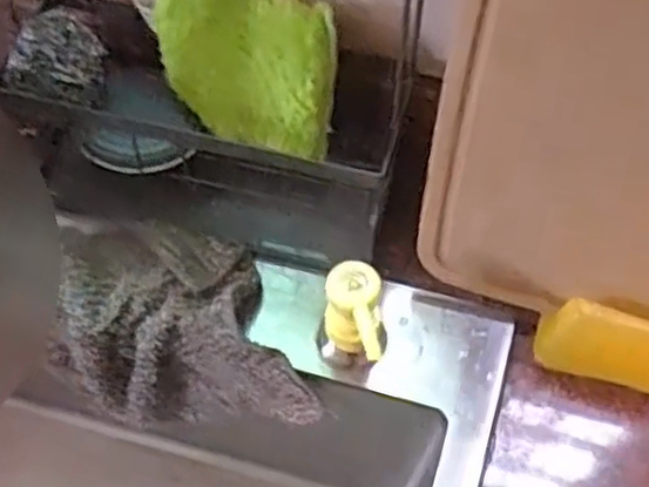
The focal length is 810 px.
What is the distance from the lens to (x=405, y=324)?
1.686 ft

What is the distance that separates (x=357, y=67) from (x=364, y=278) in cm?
13.9

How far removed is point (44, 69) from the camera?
18.91 inches

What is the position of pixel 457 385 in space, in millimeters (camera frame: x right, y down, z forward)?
(80, 86, 482)

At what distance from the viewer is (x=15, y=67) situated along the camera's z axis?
1.573 ft

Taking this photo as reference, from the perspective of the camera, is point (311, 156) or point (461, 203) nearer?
point (461, 203)

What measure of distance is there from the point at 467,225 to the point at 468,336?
3.14 inches

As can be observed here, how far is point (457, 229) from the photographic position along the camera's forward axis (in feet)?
1.507

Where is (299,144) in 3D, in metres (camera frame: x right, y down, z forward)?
(-0.015, -0.058, 0.490)

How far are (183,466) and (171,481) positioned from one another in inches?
0.60

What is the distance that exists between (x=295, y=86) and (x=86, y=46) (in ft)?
0.419

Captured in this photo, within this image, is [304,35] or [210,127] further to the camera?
[210,127]

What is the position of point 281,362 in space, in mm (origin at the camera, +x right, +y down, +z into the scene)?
(-26, 72, 486)

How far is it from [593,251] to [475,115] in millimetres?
112

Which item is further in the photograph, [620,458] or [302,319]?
[302,319]

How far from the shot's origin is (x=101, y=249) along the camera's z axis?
50.9 cm

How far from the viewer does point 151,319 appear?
0.497 m

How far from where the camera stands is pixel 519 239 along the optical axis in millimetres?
460

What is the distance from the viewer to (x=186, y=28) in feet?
1.565

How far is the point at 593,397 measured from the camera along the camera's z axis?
1.587 feet

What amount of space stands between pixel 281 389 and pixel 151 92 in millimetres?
198
